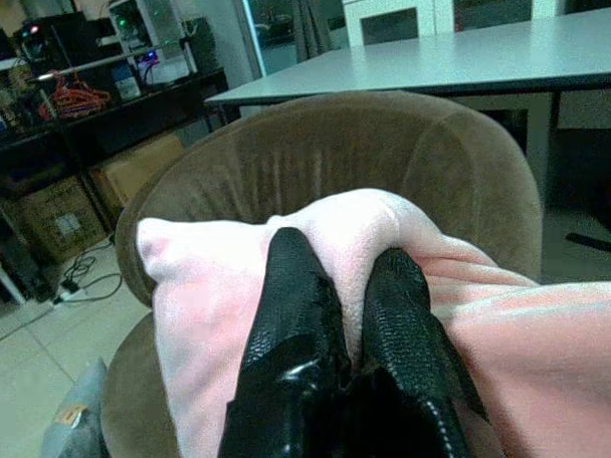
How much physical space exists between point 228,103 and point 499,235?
0.952 meters

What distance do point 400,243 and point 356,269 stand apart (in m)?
0.022

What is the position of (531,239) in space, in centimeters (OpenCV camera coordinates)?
(27.8, 1.3, 50.0)

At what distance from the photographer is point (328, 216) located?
8.7 cm

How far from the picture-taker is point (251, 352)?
62 millimetres

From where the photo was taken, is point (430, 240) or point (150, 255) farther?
point (150, 255)

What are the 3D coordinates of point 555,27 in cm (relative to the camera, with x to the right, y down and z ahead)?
(61.8, -49.8, 99.6)

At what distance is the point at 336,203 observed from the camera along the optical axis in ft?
0.298

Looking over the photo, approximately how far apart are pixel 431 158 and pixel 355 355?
25.37 inches

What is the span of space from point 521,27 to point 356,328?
4.422 ft

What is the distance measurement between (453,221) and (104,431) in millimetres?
685

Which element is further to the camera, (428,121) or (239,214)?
(239,214)

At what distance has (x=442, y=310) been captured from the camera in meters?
0.092

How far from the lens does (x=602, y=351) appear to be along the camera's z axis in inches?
2.69

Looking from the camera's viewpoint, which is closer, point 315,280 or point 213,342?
point 315,280

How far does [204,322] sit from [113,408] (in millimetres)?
757

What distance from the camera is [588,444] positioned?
0.232ft

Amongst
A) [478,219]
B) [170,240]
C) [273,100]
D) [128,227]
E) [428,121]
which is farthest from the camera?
[273,100]

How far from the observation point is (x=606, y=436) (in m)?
0.072

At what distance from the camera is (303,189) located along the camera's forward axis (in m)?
0.873

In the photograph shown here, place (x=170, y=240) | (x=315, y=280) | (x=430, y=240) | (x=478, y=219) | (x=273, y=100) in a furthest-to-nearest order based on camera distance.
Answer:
(x=273, y=100)
(x=478, y=219)
(x=170, y=240)
(x=430, y=240)
(x=315, y=280)

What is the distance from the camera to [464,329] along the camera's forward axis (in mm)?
83

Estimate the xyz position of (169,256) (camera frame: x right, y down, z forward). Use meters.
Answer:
(-0.045, 0.009, 0.135)
